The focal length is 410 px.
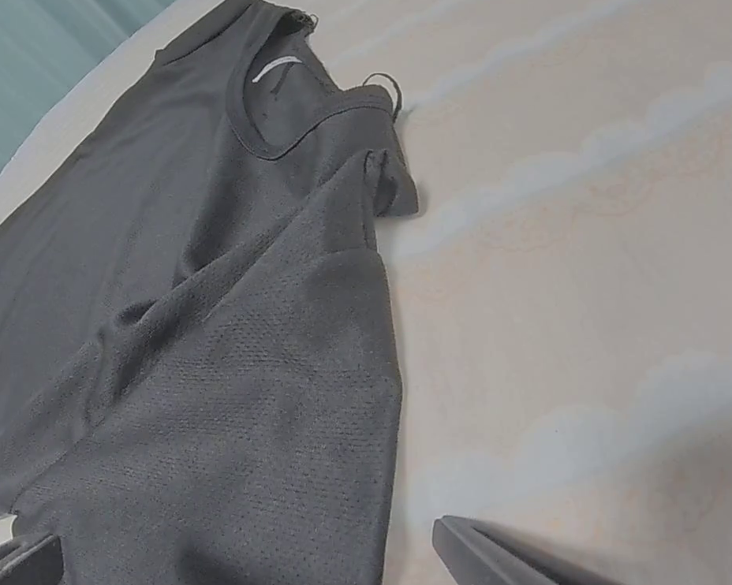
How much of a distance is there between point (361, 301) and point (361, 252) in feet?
0.055

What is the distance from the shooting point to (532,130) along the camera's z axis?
0.472 feet

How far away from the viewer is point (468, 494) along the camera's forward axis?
0.090 metres

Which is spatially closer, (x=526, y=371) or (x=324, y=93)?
(x=526, y=371)

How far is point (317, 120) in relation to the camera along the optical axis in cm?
17.3

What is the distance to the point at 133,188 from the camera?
0.813 ft

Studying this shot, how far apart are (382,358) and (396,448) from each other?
0.95 inches

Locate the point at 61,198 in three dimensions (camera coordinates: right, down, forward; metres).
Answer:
(-0.294, -0.103, 0.328)

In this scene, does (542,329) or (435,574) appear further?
(542,329)

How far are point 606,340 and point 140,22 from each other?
5.990ft

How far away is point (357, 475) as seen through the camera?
0.097 meters

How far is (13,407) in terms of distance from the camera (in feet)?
0.572

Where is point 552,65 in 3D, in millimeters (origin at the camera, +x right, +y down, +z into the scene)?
(80, -91, 158)

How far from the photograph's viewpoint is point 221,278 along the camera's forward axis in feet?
0.471

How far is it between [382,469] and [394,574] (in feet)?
0.083

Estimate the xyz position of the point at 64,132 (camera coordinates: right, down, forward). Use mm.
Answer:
(-532, -318, 594)

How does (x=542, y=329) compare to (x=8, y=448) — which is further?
(x=8, y=448)

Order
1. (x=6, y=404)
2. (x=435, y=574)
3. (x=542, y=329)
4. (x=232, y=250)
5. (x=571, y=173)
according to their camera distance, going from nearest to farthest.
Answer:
1. (x=435, y=574)
2. (x=542, y=329)
3. (x=571, y=173)
4. (x=232, y=250)
5. (x=6, y=404)

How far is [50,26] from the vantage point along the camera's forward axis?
114.7 centimetres

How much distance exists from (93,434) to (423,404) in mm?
122

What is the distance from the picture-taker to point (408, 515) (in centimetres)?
9.1

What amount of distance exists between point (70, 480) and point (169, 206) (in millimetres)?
152

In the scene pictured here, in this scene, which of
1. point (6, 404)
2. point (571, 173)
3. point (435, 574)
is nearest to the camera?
point (435, 574)
